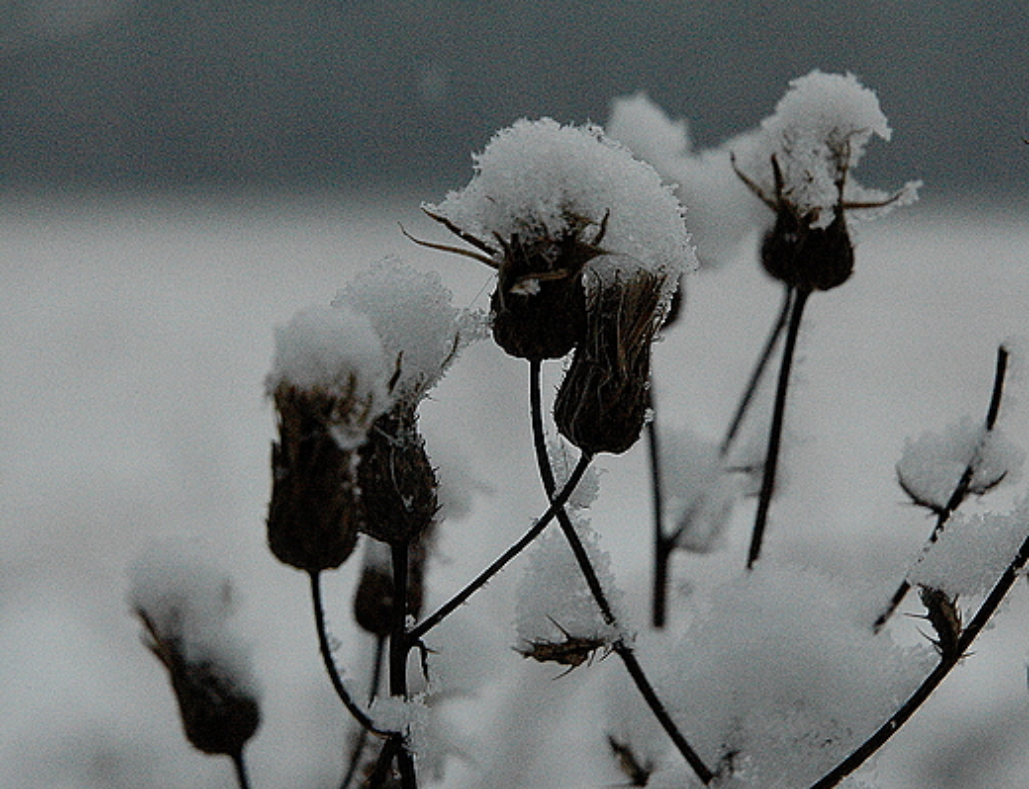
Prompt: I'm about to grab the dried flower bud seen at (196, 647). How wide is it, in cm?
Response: 0.9 centimeters

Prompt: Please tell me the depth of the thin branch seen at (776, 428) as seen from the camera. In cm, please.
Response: 20.8 centimeters

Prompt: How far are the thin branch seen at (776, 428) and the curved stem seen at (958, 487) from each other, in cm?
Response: 2.2 centimeters

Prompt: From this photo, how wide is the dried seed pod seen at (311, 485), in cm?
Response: 0.7 centimeters

